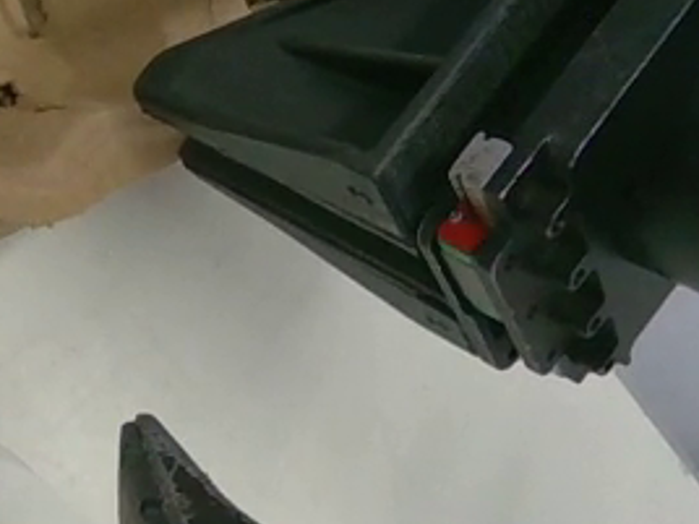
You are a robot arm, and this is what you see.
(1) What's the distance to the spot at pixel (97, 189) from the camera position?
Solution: Maybe 23.8 centimeters.
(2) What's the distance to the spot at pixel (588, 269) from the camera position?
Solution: Maybe 21.1 centimeters.
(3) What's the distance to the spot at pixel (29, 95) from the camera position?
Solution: Maybe 25.7 centimeters.
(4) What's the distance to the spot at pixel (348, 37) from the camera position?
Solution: Maybe 22.5 centimeters.
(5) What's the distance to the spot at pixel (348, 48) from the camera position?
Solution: Maybe 22.0 centimeters.
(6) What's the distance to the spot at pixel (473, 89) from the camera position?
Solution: Maybe 19.7 centimeters.
